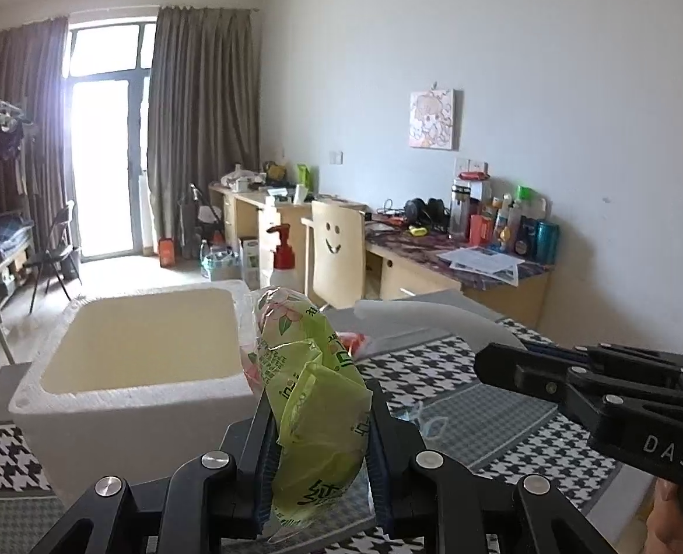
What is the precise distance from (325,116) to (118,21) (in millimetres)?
2672

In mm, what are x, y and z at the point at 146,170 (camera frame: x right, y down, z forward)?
(-1988, -1130, 3208)

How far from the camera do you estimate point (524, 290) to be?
109.3 centimetres

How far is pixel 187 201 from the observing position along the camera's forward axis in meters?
3.129

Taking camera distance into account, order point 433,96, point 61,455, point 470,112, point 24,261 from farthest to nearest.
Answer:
point 24,261
point 433,96
point 470,112
point 61,455

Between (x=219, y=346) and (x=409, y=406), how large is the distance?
0.243m

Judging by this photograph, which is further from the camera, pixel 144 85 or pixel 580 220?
pixel 144 85

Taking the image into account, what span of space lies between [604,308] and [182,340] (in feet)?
4.264

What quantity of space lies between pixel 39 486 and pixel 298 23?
3.390m

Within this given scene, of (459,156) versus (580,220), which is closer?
(580,220)

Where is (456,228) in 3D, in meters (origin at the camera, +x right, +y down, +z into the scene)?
(0.462, -0.199, 1.385)

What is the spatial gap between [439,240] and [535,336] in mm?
762

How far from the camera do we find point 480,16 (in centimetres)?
121.1

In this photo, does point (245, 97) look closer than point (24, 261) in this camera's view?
No

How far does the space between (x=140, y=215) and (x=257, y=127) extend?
1581 mm

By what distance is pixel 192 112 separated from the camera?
322.8 cm

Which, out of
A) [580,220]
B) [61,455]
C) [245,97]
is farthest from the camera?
[245,97]

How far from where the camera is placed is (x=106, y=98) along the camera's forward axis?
9.213 ft

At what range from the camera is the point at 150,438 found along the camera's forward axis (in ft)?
0.533

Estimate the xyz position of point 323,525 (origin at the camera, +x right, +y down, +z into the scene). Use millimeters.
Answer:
(-12, 211, 252)

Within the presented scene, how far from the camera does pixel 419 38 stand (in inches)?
61.31

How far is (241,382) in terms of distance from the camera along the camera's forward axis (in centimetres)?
18.8

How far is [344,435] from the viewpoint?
0.307 feet
